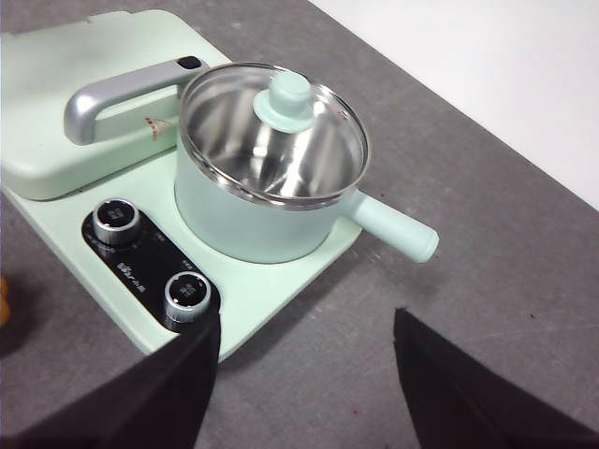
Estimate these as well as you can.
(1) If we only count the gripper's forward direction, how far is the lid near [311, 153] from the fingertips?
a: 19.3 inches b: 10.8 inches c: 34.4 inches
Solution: b
